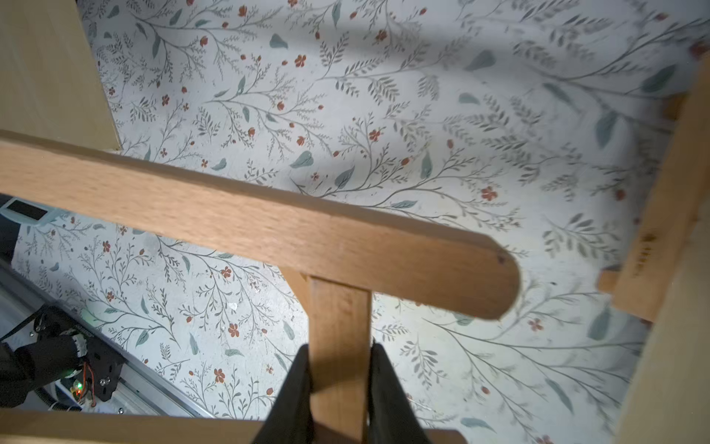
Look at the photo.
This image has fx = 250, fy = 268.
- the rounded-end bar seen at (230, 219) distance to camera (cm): 6.5
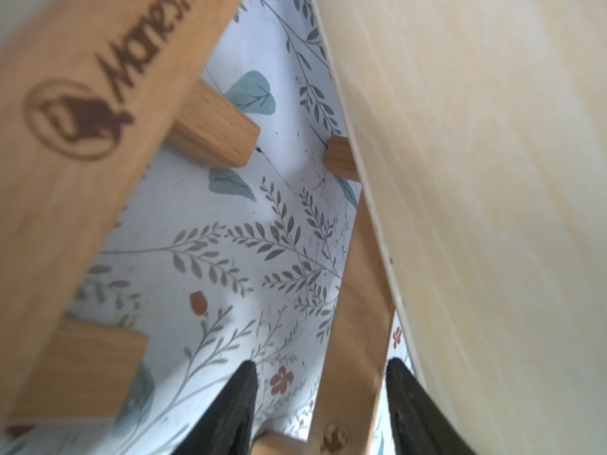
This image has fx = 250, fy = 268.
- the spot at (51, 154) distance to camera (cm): 5.1
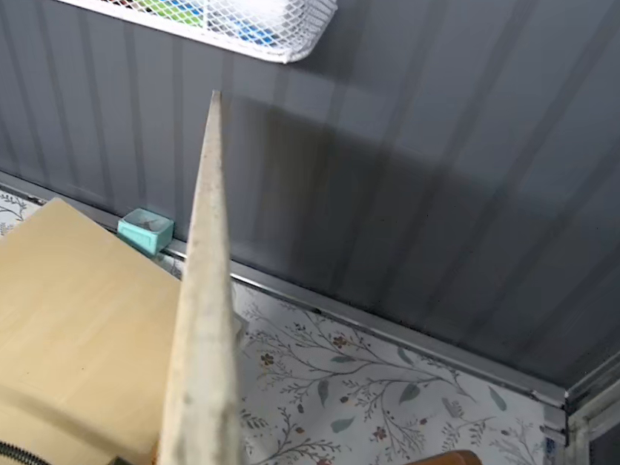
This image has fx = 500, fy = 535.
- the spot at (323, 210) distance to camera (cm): 58.2
